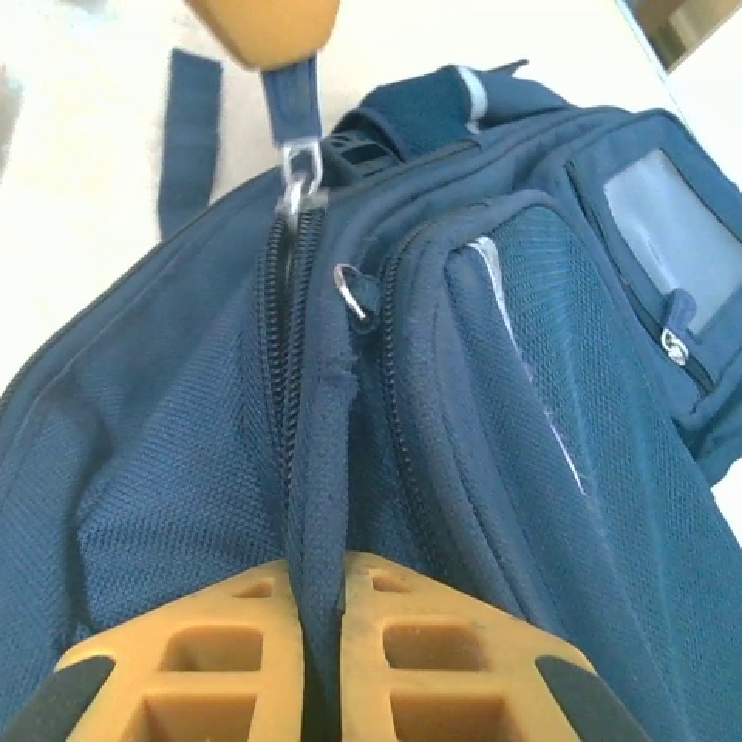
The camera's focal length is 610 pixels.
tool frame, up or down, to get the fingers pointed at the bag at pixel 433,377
up
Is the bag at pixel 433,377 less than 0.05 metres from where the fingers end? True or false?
true
